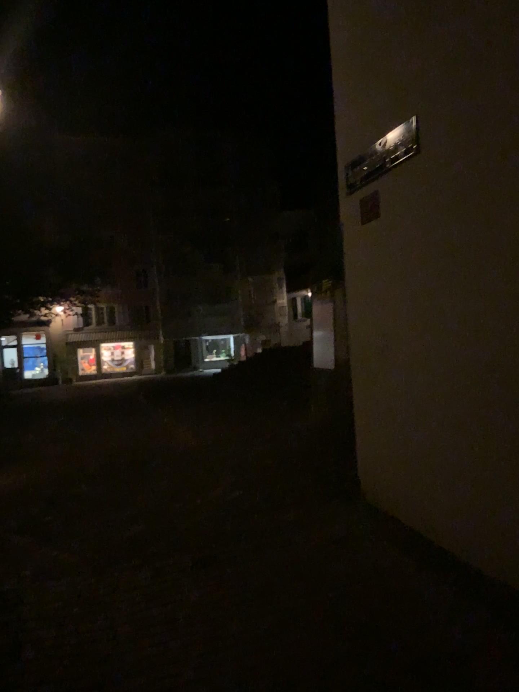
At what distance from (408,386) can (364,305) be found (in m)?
0.68

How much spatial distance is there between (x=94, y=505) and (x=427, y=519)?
2.90m

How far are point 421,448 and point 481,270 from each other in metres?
1.14

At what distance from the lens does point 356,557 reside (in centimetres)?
356

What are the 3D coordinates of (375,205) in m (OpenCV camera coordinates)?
(0.75, -0.85, 3.70)

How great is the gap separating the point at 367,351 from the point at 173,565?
1.88m

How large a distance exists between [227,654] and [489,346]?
1.91 metres

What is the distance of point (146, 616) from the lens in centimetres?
309

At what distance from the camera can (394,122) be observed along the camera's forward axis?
339cm

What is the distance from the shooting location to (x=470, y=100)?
275 centimetres

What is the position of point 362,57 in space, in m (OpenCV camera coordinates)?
(0.67, -1.82, 3.74)

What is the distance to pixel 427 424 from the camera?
331 cm

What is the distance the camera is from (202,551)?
3863mm

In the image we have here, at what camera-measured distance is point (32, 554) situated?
3988 millimetres

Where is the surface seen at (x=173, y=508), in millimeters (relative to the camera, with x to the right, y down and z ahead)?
(-709, 1410, 4809)

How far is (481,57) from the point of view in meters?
2.66

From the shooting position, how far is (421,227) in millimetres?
3223
